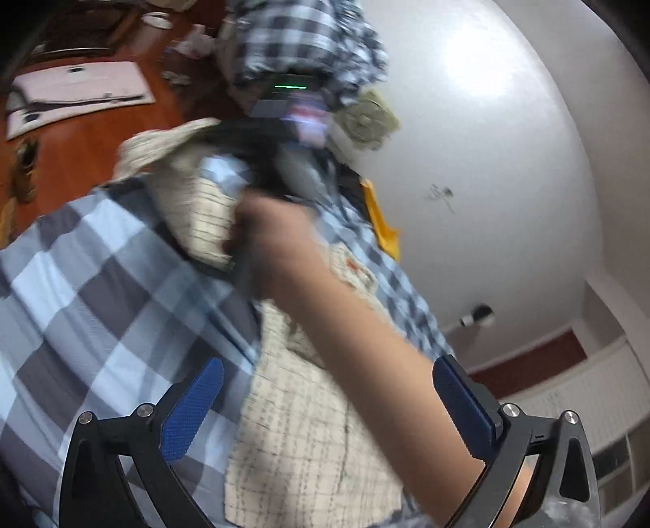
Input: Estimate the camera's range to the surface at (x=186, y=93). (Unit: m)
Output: Roughly 1.078 metres from the viewpoint.
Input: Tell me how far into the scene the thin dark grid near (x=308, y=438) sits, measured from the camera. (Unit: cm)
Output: Maybe 35.5 centimetres.
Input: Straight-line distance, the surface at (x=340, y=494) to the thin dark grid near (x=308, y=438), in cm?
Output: That's roughly 14.3 centimetres.
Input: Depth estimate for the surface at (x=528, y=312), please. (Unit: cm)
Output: Roughly 230.2 centimetres from the viewpoint.
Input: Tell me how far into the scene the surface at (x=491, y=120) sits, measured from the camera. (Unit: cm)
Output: Roughly 142.0 centimetres from the viewpoint.
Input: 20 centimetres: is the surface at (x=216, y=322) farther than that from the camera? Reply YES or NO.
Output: YES.
